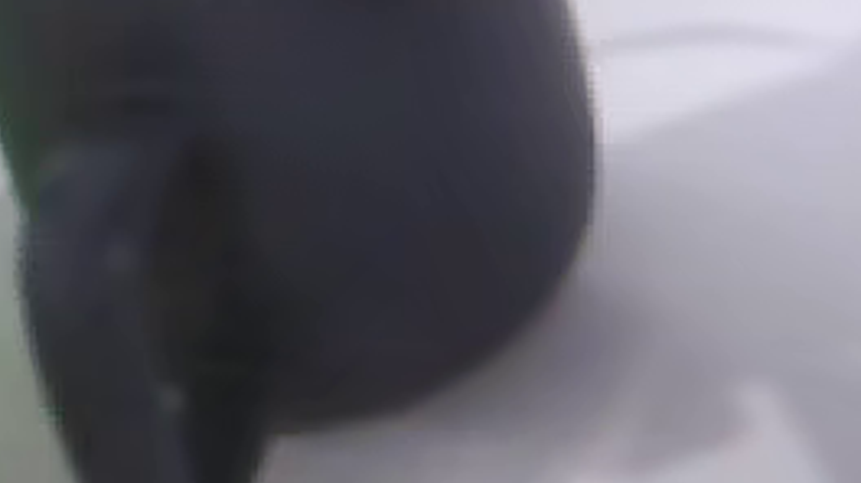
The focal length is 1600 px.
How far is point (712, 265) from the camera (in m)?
0.26
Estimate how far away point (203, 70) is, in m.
0.20
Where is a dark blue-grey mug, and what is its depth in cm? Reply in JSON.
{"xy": [272, 86], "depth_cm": 19.9}
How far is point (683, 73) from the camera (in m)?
0.30
